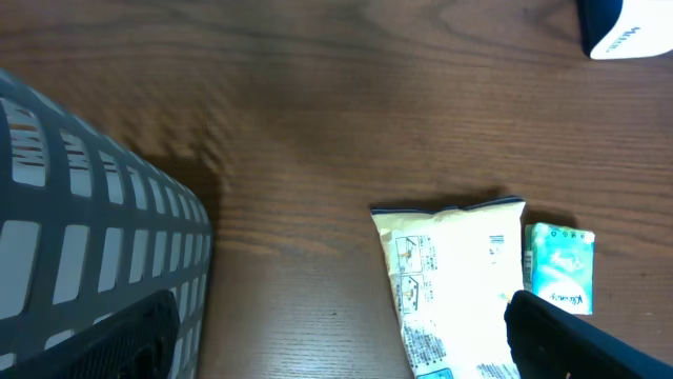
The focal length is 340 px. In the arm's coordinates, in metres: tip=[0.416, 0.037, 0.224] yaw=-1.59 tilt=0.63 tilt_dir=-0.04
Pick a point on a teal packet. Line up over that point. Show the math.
Teal packet: at (559, 245)
Going straight down, the gripper lands at: (333, 267)
Offset right in the picture ≈ 0.199 m
Offset up in the picture ≈ 0.022 m
Picture right, in the arm's axes = (cos(yaw), sin(yaw)) = (cos(-1.59), sin(-1.59)) = (-0.019, -1.000)
Picture up, in the arm's axes = (-sin(yaw), cos(yaw)) = (1.000, -0.019)
Move = offset right * picture right + offset up * picture up = 0.199 * (-0.019, -1.000) + 0.022 * (1.000, -0.019) = (0.018, -0.199) m
New position = tip + move = (0.416, 0.037) + (0.018, -0.199) = (0.434, -0.162) m
Length of the move = sqrt(0.018^2 + (-0.199)^2) = 0.200 m
Lined up to begin with (within 0.02 m)? 0.200 >= 0.02, so no
